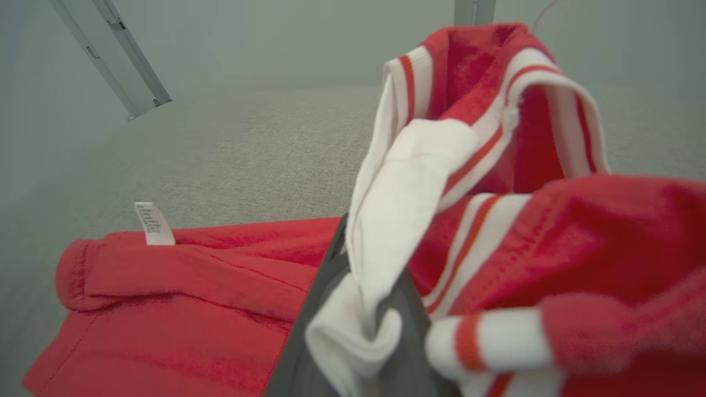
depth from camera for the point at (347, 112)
Along the camera's viewing axis, the point at (347, 112) is 33.2cm out.
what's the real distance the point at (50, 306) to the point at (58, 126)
Going straight from the point at (50, 306) to the point at (58, 126) covers 77.8cm.
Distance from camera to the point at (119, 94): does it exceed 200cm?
No
